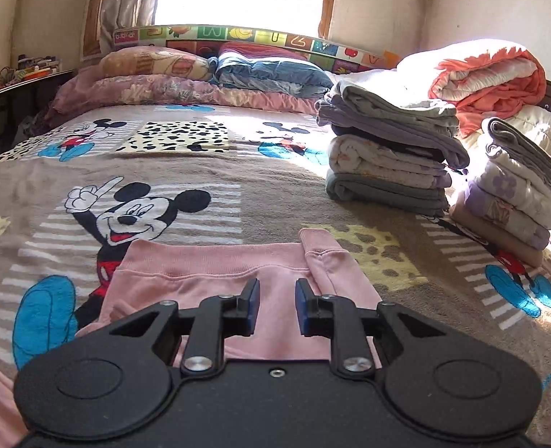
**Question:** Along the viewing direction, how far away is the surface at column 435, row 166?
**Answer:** I'd estimate 42.5 cm.

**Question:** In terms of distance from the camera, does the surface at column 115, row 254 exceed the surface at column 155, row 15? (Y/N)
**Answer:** N

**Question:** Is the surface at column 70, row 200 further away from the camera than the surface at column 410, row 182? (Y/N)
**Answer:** N

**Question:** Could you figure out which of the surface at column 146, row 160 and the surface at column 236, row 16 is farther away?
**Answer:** The surface at column 236, row 16, I'd say.

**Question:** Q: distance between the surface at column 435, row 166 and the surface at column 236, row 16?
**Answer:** I'd say 148.5 cm.

